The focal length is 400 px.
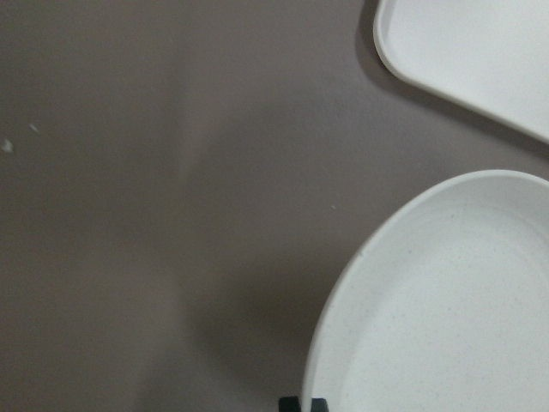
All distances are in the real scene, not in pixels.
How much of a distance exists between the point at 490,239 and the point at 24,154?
23.3cm

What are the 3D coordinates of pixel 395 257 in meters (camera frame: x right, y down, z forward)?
(0.051, 0.021, 0.167)

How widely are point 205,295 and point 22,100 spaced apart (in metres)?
0.142

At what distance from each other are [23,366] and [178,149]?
5.45 inches

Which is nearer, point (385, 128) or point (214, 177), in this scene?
point (214, 177)

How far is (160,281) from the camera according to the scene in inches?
8.78

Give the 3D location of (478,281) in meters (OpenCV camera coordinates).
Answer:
(0.092, 0.033, 0.180)

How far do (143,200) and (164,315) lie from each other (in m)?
0.065

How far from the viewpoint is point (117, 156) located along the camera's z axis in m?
0.219

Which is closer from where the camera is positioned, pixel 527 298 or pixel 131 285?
pixel 527 298

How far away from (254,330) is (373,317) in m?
0.095

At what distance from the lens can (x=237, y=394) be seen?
0.764ft

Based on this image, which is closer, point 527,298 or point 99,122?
point 527,298

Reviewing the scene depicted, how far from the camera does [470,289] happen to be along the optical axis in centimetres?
17.9

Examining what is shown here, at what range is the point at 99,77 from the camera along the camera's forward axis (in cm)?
21.8

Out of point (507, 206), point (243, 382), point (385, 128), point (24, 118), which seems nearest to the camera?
point (507, 206)

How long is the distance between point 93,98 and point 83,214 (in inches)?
2.49

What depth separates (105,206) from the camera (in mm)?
216

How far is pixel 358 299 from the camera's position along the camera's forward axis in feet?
0.529

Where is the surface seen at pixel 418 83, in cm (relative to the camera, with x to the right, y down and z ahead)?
(9.9, -8.6, 27.5)

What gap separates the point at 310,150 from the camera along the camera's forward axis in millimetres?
253

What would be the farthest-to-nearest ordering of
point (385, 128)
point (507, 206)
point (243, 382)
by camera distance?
point (385, 128), point (243, 382), point (507, 206)

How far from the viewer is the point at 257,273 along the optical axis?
0.239 metres
